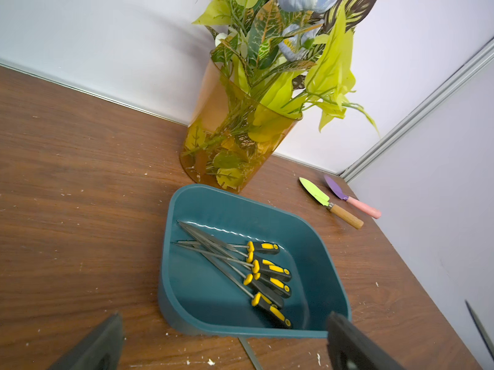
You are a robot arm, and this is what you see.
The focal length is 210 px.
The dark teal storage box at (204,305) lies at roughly 25 cm from the camera.
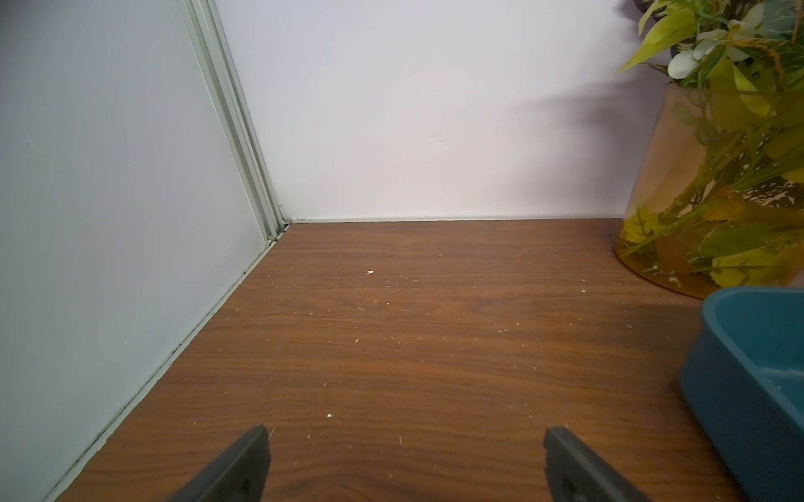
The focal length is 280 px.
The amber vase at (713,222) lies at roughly 26 cm from the camera.
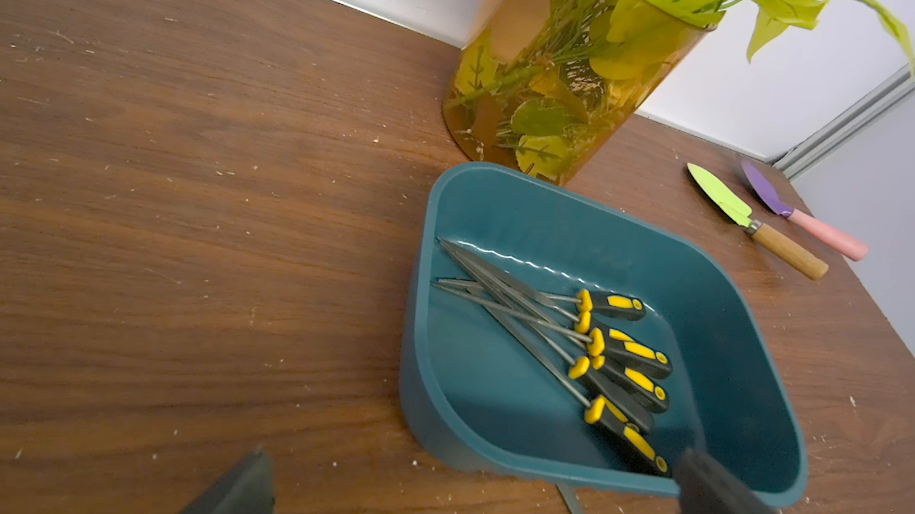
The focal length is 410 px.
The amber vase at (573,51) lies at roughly 29 cm from the camera.
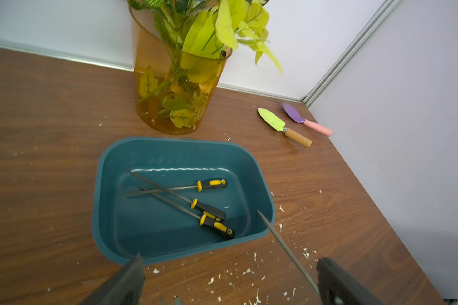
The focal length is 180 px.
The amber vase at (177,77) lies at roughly 30 cm from the camera.
